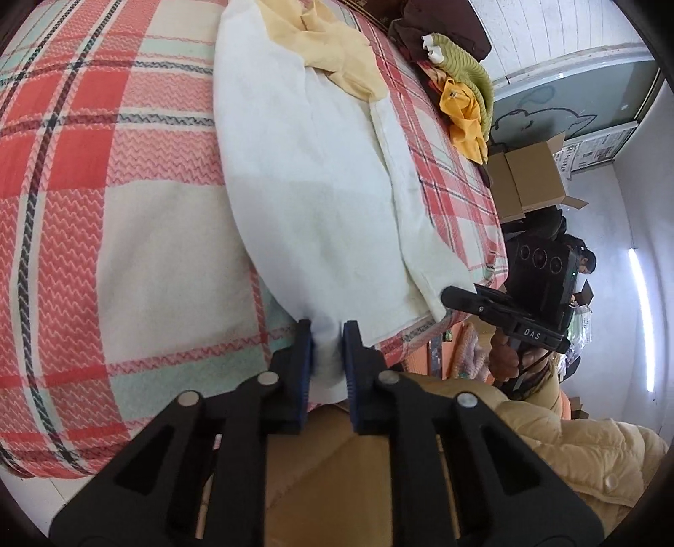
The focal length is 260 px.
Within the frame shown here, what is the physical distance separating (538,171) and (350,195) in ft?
4.596

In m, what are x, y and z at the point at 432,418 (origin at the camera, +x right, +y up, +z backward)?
(0.031, -0.045, -0.063)

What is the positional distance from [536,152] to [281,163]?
1474mm

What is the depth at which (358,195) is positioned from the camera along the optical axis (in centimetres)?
18.3

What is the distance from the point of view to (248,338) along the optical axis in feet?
0.397

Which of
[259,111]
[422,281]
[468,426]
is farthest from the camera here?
[422,281]

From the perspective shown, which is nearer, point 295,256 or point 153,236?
point 153,236

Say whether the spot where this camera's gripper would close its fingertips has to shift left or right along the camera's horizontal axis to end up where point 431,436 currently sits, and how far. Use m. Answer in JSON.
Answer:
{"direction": "right", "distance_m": 0.027}

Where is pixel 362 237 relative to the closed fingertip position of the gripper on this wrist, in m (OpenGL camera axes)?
(0.024, 0.056, -0.048)

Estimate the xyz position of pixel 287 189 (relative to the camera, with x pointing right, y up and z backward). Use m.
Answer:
(-0.022, 0.043, -0.137)

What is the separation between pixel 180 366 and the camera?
0.321 ft

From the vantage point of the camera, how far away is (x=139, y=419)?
3.09 inches

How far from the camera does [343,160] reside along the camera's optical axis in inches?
7.10

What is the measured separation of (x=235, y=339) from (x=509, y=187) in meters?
1.466

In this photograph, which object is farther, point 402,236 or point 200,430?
point 402,236

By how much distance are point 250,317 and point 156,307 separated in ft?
0.154

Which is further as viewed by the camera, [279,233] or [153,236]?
[279,233]

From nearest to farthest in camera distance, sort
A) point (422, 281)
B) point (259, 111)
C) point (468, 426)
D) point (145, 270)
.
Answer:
point (468, 426)
point (145, 270)
point (259, 111)
point (422, 281)

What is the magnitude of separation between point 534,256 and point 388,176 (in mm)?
157

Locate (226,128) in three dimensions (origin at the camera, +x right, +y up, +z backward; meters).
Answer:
(-0.054, 0.073, -0.114)

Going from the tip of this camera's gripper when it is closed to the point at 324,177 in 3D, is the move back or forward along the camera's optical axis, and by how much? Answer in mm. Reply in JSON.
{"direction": "forward", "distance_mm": 28}

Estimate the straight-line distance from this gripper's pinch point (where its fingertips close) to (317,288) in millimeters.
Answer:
25

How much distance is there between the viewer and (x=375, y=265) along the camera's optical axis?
0.182 meters

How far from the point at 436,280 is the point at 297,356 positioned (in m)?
0.161

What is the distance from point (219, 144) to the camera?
0.373ft

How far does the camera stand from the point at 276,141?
13.5 cm

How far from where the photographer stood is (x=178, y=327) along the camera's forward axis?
10.0 cm
